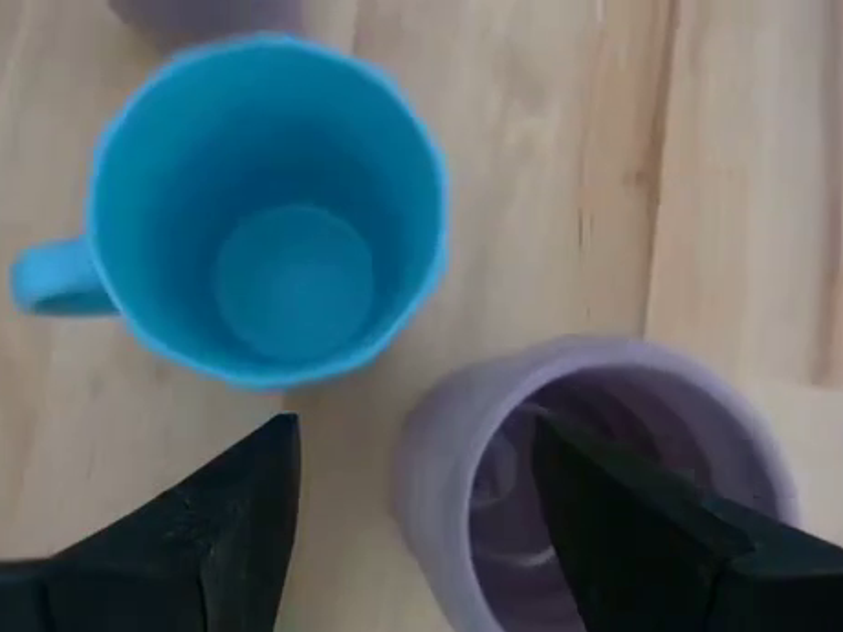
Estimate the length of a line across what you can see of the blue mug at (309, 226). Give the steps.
Real size ≈ 8.3 cm
Endpoints: (97, 152), (440, 272)
Size in the image = √((440 − 97)² + (272 − 152)²) = 363 px
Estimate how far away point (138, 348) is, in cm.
23.2
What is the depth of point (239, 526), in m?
0.068
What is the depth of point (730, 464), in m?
0.137
